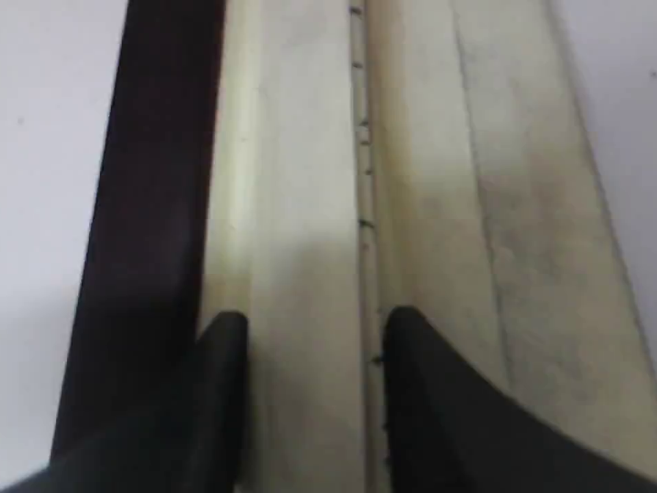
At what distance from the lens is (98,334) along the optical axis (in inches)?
4.74

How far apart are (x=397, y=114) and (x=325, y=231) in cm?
2.9

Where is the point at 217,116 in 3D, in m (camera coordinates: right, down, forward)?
(-0.023, -0.027, 0.126)

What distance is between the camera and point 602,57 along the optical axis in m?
0.116

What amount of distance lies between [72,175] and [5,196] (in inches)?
0.63

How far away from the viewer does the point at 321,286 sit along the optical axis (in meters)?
0.105

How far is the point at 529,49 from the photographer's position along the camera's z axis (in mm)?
118

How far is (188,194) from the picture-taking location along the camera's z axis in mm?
125

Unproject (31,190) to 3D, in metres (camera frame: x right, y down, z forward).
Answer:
(-0.064, -0.012, 0.130)

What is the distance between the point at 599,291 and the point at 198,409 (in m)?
0.072

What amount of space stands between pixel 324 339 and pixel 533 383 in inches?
1.47

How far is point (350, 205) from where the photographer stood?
0.354 feet

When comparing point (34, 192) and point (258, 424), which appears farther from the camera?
point (34, 192)

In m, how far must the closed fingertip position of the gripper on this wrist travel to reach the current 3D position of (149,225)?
0.043

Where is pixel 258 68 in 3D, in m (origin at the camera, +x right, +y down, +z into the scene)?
(-0.014, -0.035, 0.117)

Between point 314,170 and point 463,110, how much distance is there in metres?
0.031

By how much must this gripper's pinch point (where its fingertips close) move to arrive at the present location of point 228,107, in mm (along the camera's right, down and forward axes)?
(-18, -51, 2)

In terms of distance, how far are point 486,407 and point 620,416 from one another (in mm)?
38

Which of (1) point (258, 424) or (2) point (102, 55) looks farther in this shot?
(2) point (102, 55)

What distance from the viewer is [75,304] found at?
128mm

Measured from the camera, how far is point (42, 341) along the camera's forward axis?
0.425 ft

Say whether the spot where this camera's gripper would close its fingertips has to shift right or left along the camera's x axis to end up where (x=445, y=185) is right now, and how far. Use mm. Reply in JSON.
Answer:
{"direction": "right", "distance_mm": 24}

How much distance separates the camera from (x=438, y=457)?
0.232 ft
